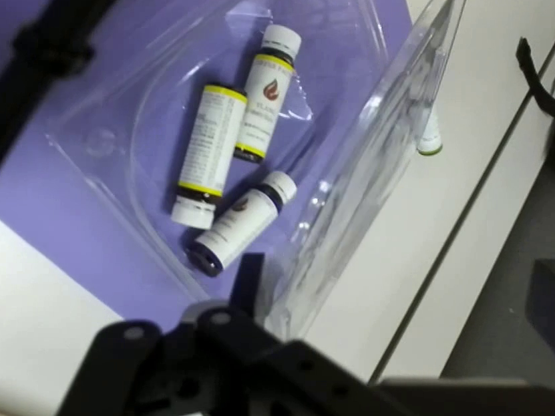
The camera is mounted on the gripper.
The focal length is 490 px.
### distance camera the spot at pixel column 453, row 161
From where the picture was taken, the spot at pixel column 453, row 161 is about 0.537 metres away.

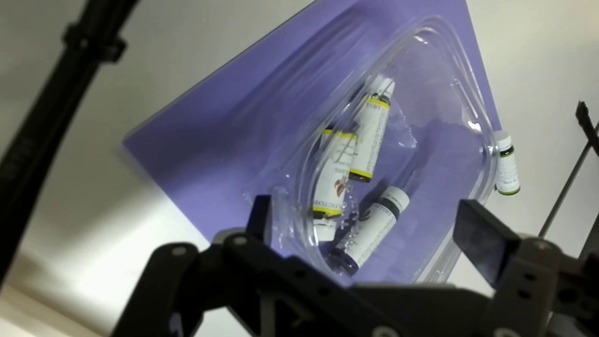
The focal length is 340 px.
### distance camera the spot at pixel column 47, row 211
From where the picture was taken, the spot at pixel column 47, row 211 is about 0.167 metres away.

